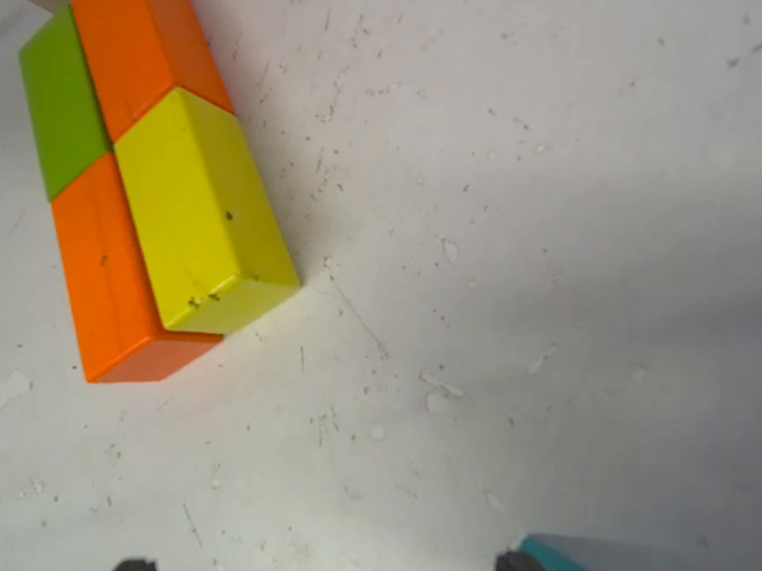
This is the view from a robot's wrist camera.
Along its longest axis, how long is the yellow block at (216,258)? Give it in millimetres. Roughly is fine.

66 mm.

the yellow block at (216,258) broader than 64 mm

No.

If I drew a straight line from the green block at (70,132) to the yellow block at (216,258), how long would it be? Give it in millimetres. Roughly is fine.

78 mm.

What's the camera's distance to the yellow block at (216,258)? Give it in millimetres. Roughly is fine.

160 mm.

